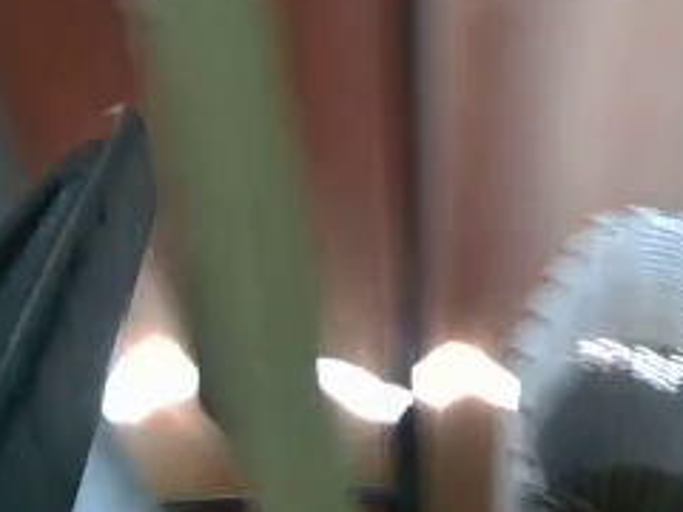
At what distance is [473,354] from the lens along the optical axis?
1239mm

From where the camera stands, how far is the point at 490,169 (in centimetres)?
97.4

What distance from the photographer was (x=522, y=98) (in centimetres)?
89.6

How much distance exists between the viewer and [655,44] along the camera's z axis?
33.29 inches

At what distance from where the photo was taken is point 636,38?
0.840 meters

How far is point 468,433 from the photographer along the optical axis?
3.853 ft

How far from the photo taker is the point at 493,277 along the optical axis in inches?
43.84

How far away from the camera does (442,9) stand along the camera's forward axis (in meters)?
0.817

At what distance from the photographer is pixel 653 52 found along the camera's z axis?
0.854 m
